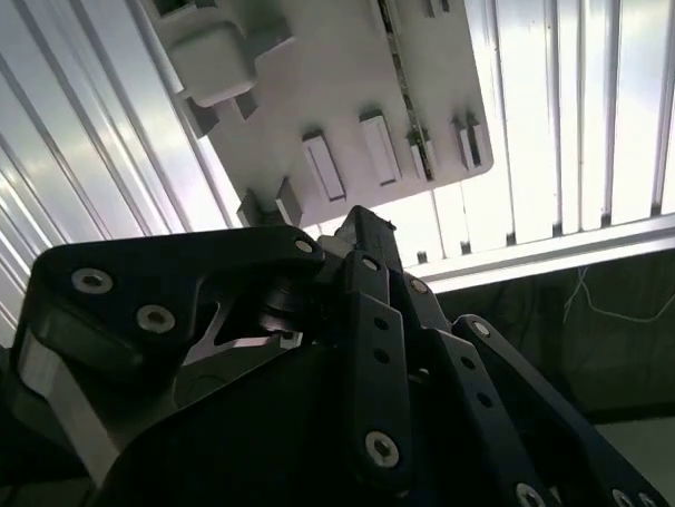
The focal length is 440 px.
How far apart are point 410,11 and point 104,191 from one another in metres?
0.29

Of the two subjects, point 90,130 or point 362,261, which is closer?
point 362,261

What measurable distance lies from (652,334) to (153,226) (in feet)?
5.33

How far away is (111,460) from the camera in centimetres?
6.4

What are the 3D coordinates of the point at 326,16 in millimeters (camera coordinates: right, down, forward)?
(-7, -161, 298)

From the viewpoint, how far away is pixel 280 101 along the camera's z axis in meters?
0.33

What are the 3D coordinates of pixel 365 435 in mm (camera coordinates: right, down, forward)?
(4, 28, 67)

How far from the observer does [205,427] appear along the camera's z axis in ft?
0.21

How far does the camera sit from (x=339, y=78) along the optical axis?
319 mm

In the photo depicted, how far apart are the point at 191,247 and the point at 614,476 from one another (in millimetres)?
97

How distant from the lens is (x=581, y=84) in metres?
0.32

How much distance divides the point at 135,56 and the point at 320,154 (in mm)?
154

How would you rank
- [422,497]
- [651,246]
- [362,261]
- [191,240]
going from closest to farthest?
[422,497] < [191,240] < [362,261] < [651,246]

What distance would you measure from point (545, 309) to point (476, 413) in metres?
1.48

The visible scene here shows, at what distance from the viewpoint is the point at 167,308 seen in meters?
0.08

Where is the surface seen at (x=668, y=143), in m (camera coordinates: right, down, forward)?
(0.258, -0.086, 0.340)

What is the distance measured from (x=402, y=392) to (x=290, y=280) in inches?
1.78

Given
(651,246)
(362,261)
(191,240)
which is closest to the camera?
(191,240)

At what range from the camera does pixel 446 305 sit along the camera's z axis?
1407mm

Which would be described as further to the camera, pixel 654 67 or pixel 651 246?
pixel 651 246

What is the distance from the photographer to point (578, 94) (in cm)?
32.5

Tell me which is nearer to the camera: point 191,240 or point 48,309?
point 48,309

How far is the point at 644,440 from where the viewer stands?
156.4 centimetres
